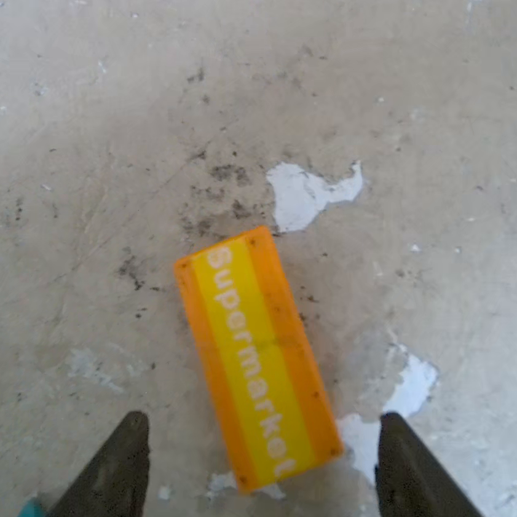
<question>Quick one: depth of the striped yellow block?</question>
<answer>~105mm</answer>
<question>Let me know whether the striped yellow block exceeds 54mm in width.</question>
<answer>no</answer>
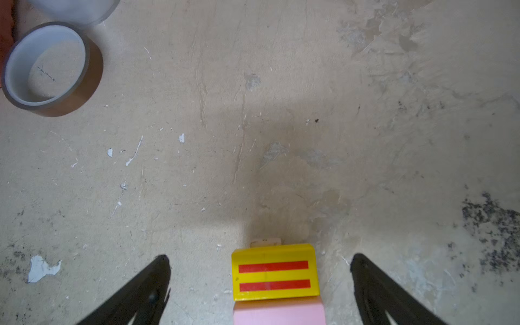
<question>Quick one: depth of the striped yellow block at (275,272)?</question>
<answer>~123mm</answer>
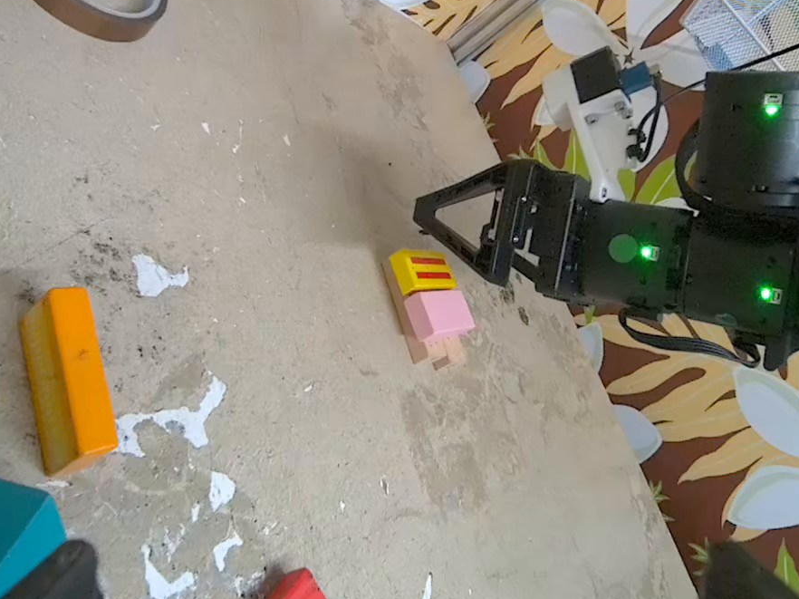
<question>Quick one: depth of the plain yellow block at (62,347)?</question>
<answer>~216mm</answer>
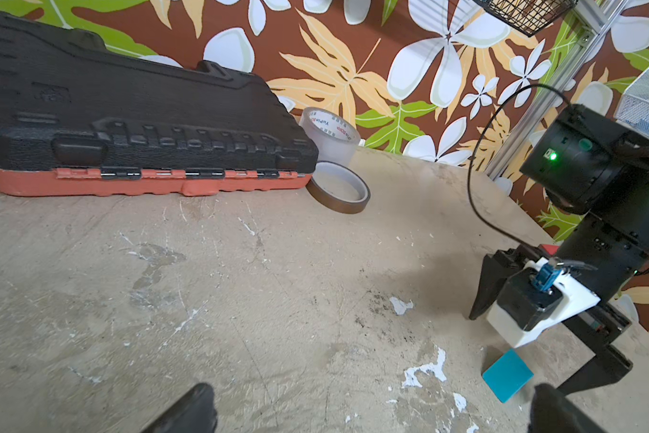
<question>Quick one: depth of the teal block?</question>
<answer>~314mm</answer>
